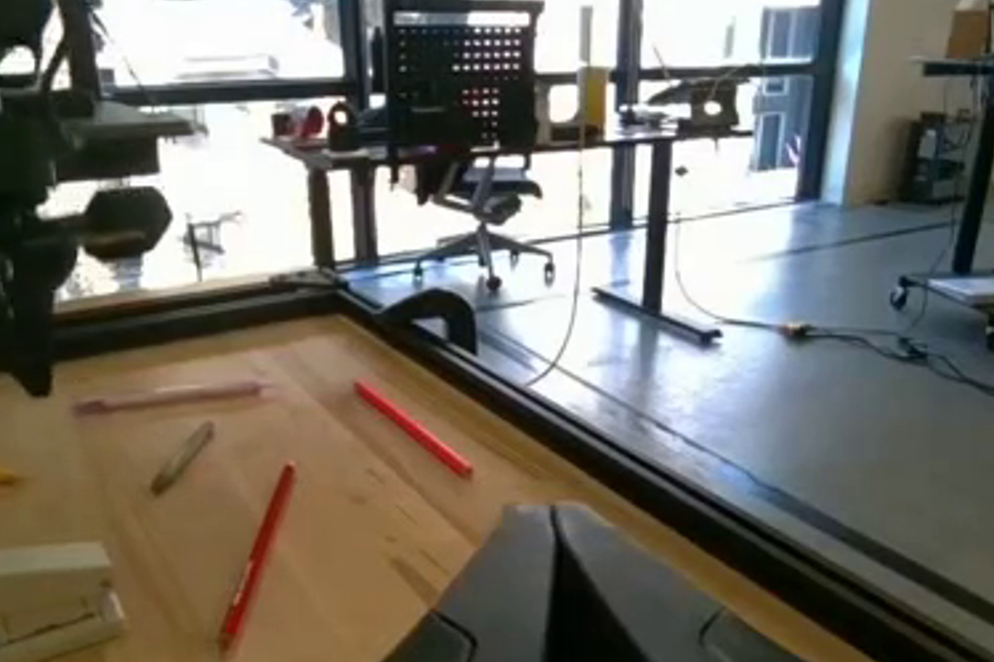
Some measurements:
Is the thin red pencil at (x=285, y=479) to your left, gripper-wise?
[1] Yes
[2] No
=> [1] Yes
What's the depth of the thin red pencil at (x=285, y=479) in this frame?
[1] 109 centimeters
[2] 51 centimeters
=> [2] 51 centimeters
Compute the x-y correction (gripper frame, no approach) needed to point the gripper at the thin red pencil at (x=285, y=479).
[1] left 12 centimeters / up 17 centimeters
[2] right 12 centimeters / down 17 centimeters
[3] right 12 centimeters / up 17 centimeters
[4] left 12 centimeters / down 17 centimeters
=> [4] left 12 centimeters / down 17 centimeters
